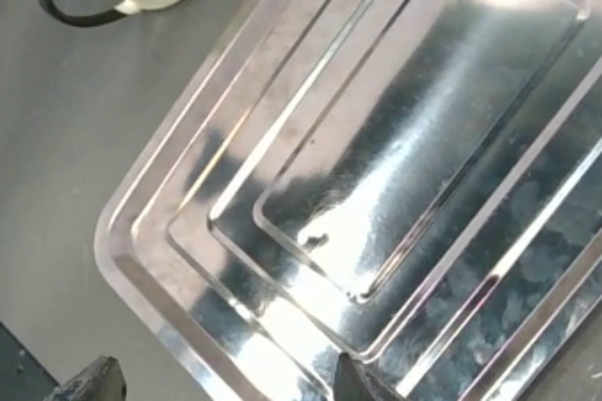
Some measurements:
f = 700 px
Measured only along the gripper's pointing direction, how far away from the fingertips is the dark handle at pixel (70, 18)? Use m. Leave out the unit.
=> 0.362
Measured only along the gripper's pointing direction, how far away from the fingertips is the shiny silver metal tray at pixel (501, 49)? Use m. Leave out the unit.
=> 0.218
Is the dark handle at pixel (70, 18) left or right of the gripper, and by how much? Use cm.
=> left 11.5
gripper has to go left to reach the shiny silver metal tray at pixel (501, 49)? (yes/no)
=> no
